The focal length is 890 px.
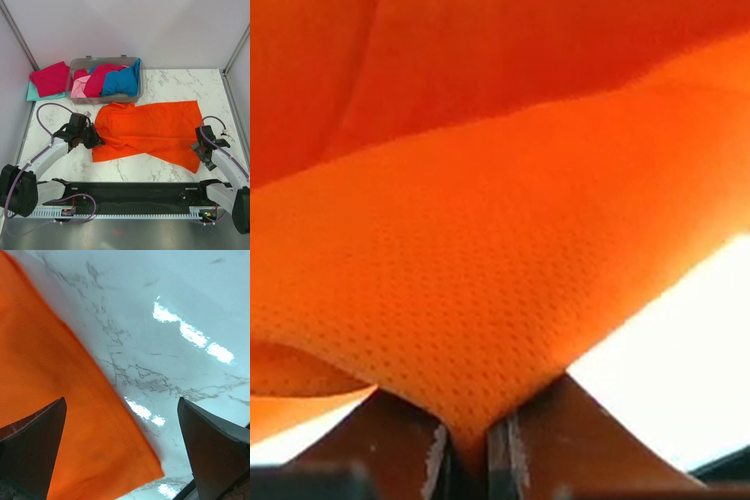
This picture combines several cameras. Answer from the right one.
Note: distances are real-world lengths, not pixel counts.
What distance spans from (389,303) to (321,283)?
0.010 m

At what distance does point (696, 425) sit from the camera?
352mm

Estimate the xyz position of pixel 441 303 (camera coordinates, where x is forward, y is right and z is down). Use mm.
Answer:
(105, -7, 6)

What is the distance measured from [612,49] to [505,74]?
3.5 cm

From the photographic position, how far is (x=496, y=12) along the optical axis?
20.6 cm

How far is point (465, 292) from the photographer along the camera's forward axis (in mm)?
107

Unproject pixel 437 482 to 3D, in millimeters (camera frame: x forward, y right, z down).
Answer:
(72, -5, 18)

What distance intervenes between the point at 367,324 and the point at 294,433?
0.122 meters

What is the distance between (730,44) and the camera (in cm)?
25.0

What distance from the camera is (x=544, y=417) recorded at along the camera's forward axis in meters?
0.091

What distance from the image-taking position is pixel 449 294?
0.350 ft

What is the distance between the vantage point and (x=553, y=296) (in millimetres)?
111

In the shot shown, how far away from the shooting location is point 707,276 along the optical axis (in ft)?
1.013

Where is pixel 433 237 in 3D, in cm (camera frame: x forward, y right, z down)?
(11.5, -0.9, -0.2)

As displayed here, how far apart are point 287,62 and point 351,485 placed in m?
0.156

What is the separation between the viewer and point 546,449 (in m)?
0.082
